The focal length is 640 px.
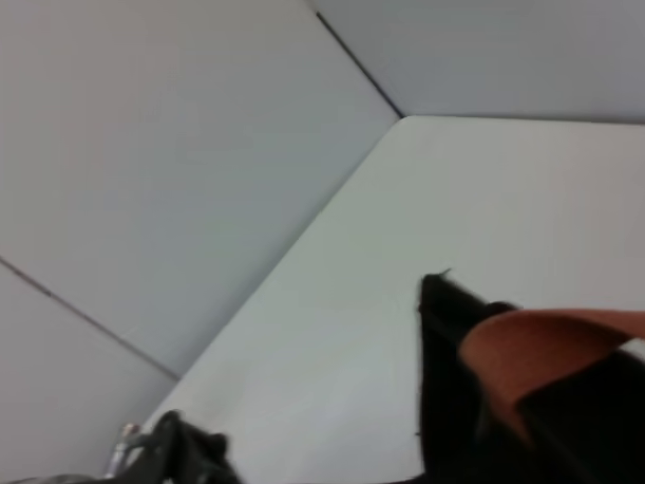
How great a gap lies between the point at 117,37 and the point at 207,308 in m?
0.31

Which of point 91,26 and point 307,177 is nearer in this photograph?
point 91,26

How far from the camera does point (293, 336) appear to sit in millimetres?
618

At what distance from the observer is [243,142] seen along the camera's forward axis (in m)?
0.72

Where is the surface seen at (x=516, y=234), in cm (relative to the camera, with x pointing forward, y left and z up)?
(50.0, -15.2, 0.6)

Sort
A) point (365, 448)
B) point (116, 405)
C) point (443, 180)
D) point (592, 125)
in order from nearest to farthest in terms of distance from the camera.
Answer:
point (365, 448) → point (592, 125) → point (443, 180) → point (116, 405)

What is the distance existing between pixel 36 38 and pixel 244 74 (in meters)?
0.21

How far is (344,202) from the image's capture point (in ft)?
2.40

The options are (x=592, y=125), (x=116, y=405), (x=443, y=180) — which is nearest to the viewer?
(x=592, y=125)

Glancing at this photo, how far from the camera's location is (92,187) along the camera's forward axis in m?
0.67

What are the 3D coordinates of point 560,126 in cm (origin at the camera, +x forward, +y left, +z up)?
(55.4, -20.5, 10.0)

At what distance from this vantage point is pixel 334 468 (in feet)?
1.54

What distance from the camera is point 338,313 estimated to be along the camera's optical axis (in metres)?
0.59

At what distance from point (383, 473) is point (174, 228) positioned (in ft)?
1.26

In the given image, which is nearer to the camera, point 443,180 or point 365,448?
point 365,448

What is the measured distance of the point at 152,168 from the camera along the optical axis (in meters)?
0.69

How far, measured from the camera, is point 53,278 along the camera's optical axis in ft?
2.19

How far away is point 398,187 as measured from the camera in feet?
2.20

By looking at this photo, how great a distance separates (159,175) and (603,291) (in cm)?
46.5

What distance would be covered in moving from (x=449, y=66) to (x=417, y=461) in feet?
1.25

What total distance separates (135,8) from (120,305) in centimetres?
31.0

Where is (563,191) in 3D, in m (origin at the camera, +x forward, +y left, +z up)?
(0.497, -0.186, 0.039)
